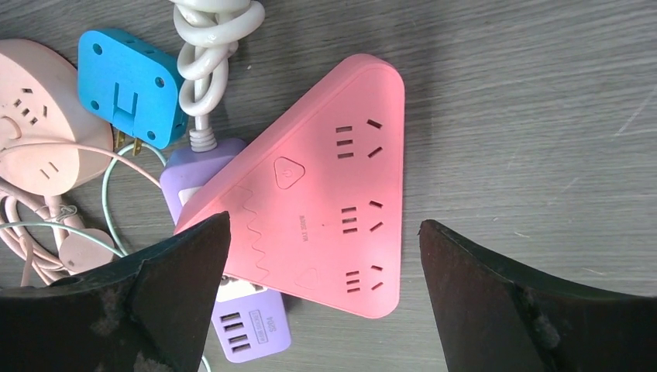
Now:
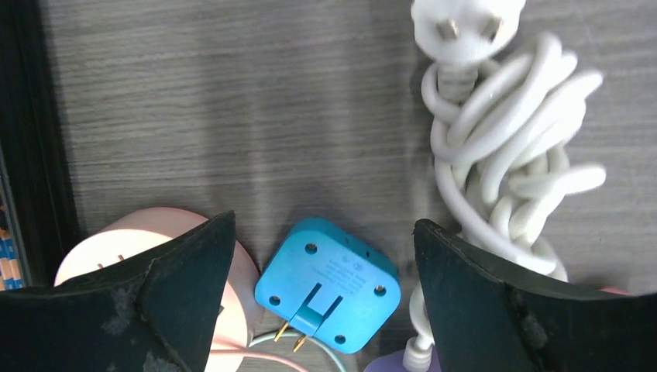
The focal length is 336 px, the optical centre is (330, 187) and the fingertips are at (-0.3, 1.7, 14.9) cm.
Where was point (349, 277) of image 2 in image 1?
[134, 72]
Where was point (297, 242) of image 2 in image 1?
[86, 44]
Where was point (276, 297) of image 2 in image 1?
[94, 101]
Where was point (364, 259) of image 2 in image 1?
[137, 52]
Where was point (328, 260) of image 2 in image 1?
[113, 57]
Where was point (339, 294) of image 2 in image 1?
[134, 91]
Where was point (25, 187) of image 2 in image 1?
out of view
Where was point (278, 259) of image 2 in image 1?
[81, 64]
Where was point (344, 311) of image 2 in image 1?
[143, 107]
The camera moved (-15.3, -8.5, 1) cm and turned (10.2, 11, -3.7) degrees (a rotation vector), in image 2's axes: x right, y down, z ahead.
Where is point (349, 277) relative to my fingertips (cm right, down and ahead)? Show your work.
Same point in image 1: (134, 72)
Lens distortion: small
With the camera's turn undone = (134, 72) rotated by (-10.2, -11, 3.7) degrees = (56, 109)
Disparity in x = 56 - 349 = -293 px
Pixels from centre = 56 - 330 = -274 px
Depth = (focal length × move right - pixels from centre × move ahead) / disparity = (336 × (-15.3) - (-274) × 1) / (-293) = (-5140.8 - (-274)) / (-293) = -4866.8 / (-293) = 16.6 cm
Right of the camera = (x - centre x) × depth / focal length = (349 - 330) × 16.6 / 336 = 0.9 cm
Down from the camera = (y - centre y) × depth / focal length = (277 - 187) × 16.6 / 336 = 4.4 cm
Offset = (right, down, depth) - fingertips = (0.9, 4.4, 16.6) - (-0.3, 1.7, 14.9) = (1.2, 2.7, 1.7) cm
Between the fingers? no
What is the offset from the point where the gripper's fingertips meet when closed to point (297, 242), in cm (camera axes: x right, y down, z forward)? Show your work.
Same point in image 1: (86, 44)
Lens distortion: small
With the camera's turn undone = (86, 44) rotated by (-10.2, -11, 3.7) degrees = (2, 74)
Disparity in x = 2 - 297 = -295 px
Pixels from centre = 2 - 330 = -328 px
Depth = (focal length × move right - pixels from centre × move ahead) / disparity = (336 × (-15.3) - (-328) × 1) / (-295) = (-5140.8 - (-328)) / (-295) = -4812.8 / (-295) = 16.3 cm
Right of the camera = (x - centre x) × depth / focal length = (297 - 330) × 16.3 / 336 = -1.6 cm
Down from the camera = (y - centre y) × depth / focal length = (242 - 187) × 16.3 / 336 = 2.7 cm
Offset = (right, down, depth) - fingertips = (-1.6, 2.7, 16.3) - (-0.3, 1.7, 14.9) = (-1.3, 1.0, 1.4) cm
Between the fingers? maybe
